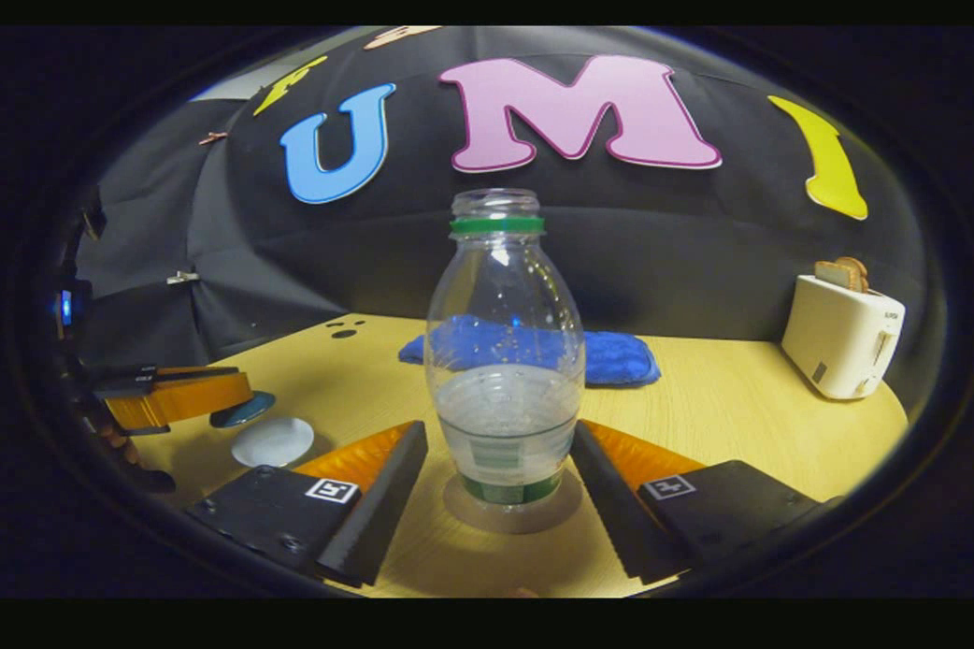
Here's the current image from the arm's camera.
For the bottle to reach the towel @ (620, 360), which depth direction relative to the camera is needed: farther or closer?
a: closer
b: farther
b
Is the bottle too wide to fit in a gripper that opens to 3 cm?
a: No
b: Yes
b
